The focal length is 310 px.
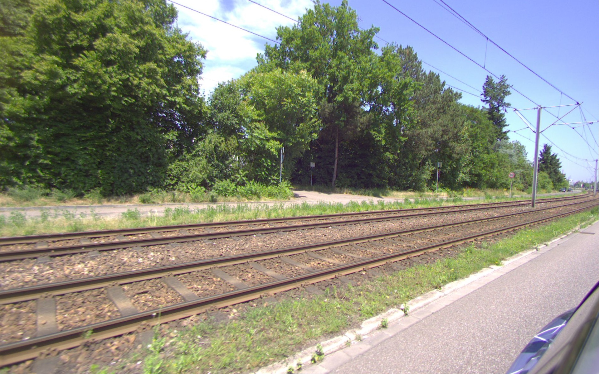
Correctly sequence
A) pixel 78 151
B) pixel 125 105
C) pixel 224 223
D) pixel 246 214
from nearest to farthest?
pixel 224 223 → pixel 246 214 → pixel 78 151 → pixel 125 105

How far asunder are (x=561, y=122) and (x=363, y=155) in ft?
50.3

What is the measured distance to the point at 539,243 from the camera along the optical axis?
25.1 ft

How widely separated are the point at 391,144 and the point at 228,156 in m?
17.9

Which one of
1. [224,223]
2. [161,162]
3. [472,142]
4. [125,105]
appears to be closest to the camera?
[224,223]

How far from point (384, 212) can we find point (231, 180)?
30.9ft

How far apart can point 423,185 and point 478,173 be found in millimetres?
15426

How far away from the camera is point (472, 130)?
40.0 metres

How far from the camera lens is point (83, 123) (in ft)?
46.8

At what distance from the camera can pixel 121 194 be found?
609 inches

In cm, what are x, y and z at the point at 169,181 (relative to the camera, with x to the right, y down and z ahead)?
(-679, -10, 1670)

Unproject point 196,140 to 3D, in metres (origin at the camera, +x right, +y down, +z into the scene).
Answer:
(-6.31, -2.62, 19.75)

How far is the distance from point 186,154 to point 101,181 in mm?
5275

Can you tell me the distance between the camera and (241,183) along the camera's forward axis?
67.1 ft

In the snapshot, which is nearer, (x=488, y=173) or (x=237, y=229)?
(x=237, y=229)

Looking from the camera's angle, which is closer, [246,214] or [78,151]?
[246,214]

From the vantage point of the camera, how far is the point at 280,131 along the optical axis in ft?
70.5

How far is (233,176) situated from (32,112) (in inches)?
382

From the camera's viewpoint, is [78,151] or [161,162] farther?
[161,162]

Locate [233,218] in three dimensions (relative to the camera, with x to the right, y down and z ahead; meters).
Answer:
(-2.06, 1.11, 10.25)

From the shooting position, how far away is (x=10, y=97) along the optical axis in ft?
40.0

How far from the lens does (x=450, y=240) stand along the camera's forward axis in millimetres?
8448

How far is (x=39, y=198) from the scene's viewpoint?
42.9 feet
